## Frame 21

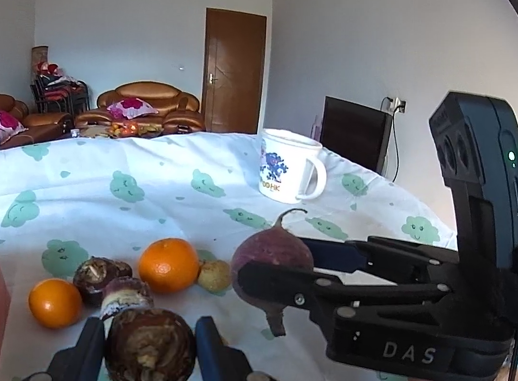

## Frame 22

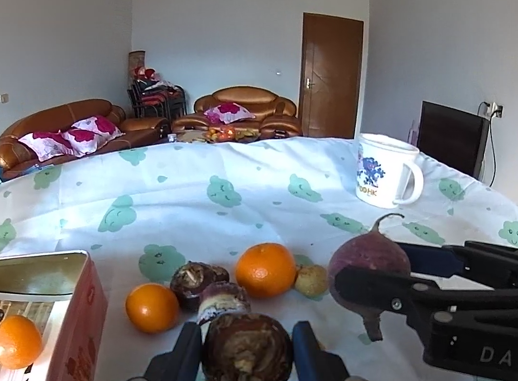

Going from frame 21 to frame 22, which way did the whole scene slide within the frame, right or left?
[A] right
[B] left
A
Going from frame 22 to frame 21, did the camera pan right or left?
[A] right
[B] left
A
